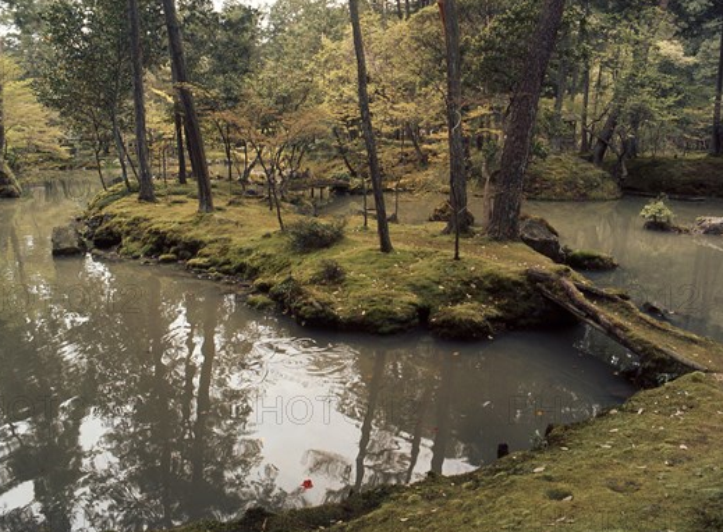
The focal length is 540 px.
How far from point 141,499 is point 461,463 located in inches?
120

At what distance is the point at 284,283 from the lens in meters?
10.4

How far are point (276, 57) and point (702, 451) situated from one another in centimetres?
3627

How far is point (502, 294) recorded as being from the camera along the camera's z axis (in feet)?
30.7

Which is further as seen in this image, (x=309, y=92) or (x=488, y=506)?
(x=309, y=92)

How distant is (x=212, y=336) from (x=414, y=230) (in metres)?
6.55

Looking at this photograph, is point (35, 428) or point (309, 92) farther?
point (309, 92)

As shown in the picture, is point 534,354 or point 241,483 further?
point 534,354

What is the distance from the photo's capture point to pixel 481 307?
902 centimetres

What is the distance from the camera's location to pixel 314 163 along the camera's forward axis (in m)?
23.8

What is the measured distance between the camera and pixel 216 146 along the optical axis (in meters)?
23.7

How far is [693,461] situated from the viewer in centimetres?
398

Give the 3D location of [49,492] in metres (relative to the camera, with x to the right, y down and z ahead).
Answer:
(-2.86, 2.08, 5.00)

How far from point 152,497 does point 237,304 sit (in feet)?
19.0

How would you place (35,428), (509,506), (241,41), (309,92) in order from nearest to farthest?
(509,506) → (35,428) → (309,92) → (241,41)

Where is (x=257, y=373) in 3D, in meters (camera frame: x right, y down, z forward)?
(-1.46, 1.51, 7.57)

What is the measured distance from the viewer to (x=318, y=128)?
45.2 feet

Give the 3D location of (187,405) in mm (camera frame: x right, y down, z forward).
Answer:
(-2137, 1717, 6658)

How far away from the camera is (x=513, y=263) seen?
33.5ft

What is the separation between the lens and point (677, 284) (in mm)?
11986

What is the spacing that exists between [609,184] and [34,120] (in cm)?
3073

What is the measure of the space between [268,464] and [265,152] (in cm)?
1333

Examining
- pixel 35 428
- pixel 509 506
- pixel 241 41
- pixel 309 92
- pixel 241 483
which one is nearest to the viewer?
pixel 509 506
